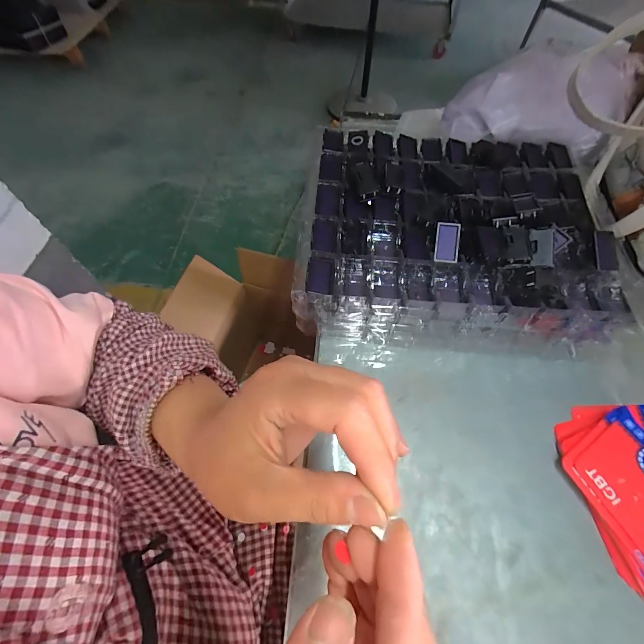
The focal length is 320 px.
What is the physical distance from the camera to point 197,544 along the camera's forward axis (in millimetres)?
361

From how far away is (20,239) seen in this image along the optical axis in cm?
52.7

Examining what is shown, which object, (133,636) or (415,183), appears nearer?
(133,636)

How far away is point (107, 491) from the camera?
9.28 inches

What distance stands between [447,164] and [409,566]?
42.8cm

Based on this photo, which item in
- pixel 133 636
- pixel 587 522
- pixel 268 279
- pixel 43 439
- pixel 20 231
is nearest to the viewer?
pixel 43 439

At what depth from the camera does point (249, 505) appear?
5.80 inches

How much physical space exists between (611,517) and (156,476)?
464 millimetres

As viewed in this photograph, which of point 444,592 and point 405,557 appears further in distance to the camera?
point 444,592

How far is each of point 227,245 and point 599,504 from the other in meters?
1.341

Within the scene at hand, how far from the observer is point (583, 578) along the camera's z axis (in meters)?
0.280

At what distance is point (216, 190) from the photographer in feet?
5.425

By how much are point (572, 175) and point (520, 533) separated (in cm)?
41.5

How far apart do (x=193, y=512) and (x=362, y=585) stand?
30.8 centimetres

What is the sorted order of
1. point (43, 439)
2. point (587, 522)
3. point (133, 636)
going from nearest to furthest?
point (43, 439)
point (133, 636)
point (587, 522)

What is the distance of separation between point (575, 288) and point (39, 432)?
47.4cm

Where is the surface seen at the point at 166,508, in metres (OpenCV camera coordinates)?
(-0.174, 0.206, 0.370)

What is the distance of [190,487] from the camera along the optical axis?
0.397 m

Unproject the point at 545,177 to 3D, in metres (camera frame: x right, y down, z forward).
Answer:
(0.286, -0.187, 0.408)

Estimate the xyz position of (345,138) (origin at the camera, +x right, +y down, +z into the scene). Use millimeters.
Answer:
(32, -254, 436)

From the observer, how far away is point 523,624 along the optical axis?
0.852 feet

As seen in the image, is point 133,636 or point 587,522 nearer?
point 133,636

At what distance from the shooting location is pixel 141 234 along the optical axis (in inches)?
61.22
